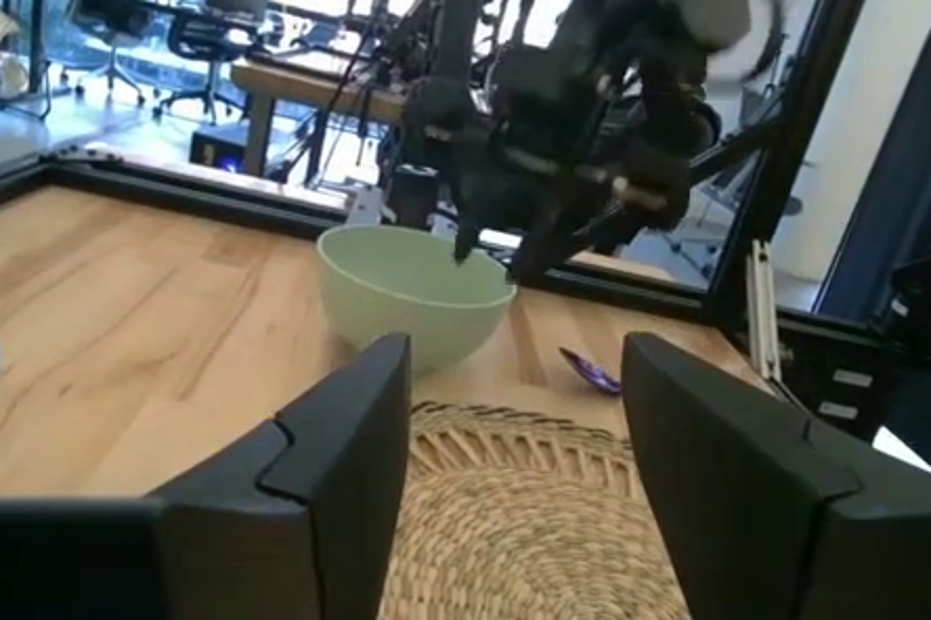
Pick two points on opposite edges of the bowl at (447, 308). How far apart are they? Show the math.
Physical size: about 13.3 cm
Opposite edges: (319, 268), (494, 328)
Apparent size = sqrt((494 - 319)^2 + (328 - 268)^2) = 185 px
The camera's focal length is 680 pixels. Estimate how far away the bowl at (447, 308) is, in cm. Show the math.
Distance from the camera = focal length * physical size / apparent size = 680 * 13.3 / 185 = 48.9 cm
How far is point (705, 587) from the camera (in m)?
0.08
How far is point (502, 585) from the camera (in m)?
0.33
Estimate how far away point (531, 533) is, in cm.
37.0
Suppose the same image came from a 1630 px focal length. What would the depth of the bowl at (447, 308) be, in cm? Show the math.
Distance from the camera = focal length * physical size / apparent size = 1630 * 13.3 / 185 = 117.2 cm
